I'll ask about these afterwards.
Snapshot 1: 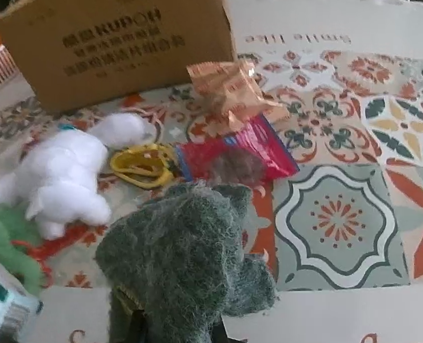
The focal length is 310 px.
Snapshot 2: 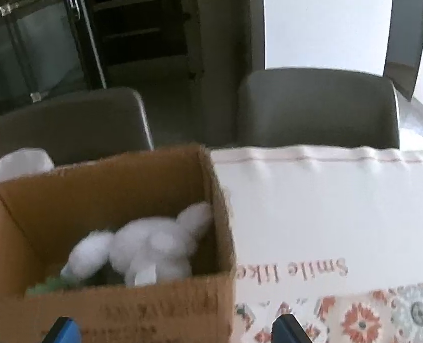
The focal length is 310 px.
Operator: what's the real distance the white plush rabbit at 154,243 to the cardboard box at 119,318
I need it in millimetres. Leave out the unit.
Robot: 67
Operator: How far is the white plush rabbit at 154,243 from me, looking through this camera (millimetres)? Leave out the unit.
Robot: 237
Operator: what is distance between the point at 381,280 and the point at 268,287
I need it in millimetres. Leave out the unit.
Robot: 153
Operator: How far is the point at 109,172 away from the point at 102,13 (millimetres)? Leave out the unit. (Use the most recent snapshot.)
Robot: 3008
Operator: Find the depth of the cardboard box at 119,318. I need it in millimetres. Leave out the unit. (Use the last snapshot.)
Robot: 193
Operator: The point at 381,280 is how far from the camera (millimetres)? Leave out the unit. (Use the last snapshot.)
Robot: 334
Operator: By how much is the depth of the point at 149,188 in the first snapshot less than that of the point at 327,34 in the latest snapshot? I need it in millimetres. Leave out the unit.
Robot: 956
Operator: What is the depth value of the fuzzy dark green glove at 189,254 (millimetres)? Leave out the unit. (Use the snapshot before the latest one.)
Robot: 91
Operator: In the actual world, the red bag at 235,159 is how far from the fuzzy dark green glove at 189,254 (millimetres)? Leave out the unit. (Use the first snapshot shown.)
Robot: 132
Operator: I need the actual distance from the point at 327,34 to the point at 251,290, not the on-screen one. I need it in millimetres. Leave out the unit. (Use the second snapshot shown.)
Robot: 1231
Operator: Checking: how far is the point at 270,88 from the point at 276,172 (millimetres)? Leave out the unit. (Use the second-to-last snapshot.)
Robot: 127
